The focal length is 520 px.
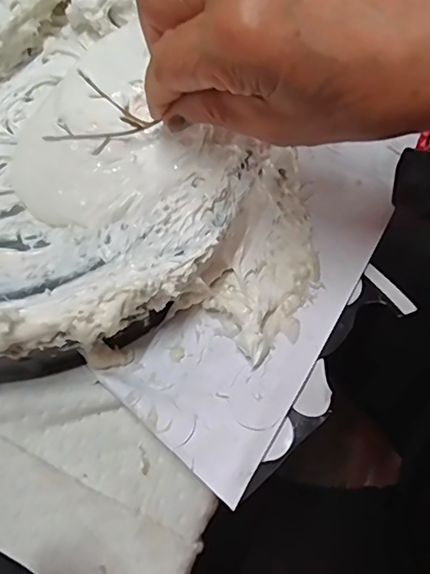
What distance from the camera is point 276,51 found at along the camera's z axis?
0.165m

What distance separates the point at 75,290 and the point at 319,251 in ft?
0.427

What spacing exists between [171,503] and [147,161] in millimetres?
159

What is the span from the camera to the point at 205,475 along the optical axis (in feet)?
0.759

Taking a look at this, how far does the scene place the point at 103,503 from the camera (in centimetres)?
24.0

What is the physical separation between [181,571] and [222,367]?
0.089m

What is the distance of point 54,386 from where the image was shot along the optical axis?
25.5 centimetres

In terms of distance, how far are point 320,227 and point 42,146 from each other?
152mm

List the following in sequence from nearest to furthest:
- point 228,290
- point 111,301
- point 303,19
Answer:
point 303,19 < point 111,301 < point 228,290

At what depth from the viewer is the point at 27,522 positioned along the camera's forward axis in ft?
0.771

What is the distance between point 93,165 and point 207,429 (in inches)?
5.29

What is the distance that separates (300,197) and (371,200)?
0.038 metres

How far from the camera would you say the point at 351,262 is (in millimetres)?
281

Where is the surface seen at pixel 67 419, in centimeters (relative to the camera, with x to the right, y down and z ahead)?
(-7.1, 6.3, 25.3)

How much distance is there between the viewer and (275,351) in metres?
0.260

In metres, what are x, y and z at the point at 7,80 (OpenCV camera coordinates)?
(-0.118, -0.117, 0.284)

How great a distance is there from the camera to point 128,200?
0.792 feet

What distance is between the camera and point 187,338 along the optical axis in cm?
26.6

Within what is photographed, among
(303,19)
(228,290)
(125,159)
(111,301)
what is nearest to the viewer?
(303,19)

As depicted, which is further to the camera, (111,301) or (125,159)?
(125,159)

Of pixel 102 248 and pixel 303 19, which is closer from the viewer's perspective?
pixel 303 19

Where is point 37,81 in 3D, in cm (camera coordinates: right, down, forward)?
(-9.9, -11.5, 28.1)

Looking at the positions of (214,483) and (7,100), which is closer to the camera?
(214,483)
